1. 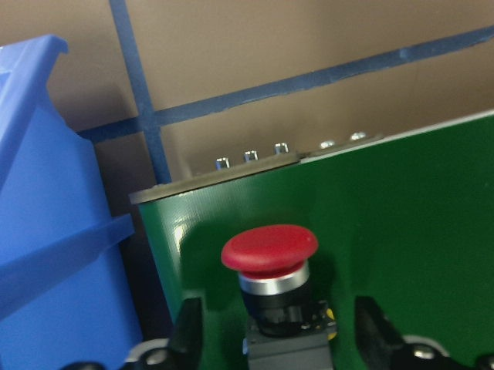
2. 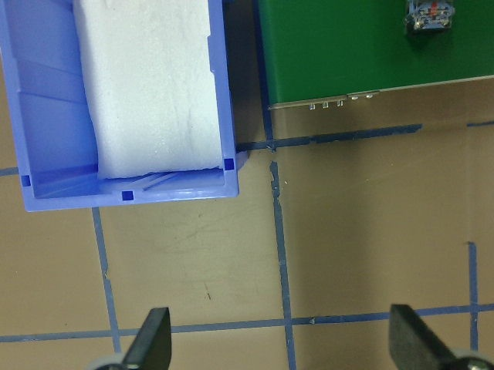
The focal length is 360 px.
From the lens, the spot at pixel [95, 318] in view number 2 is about four hundred ninety-eight millimetres away.
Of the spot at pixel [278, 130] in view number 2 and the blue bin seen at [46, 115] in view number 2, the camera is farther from the spot at pixel [278, 130] in view number 2.
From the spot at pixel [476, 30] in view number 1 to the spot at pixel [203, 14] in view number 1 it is one hundred eighty millimetres.
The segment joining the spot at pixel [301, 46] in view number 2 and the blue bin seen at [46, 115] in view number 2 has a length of two hundred sixty-four millimetres.
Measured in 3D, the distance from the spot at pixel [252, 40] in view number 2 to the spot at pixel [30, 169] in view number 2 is two hundred eighty millimetres.
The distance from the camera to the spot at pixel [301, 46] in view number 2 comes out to three hundred sixty-one millimetres.
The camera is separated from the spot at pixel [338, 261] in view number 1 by one hundred seventy-five millimetres.
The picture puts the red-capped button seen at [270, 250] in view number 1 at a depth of one hundred fifty millimetres.
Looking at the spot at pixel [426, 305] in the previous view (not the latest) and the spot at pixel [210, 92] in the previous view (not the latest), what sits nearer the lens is the spot at pixel [426, 305] in the previous view (not the latest).
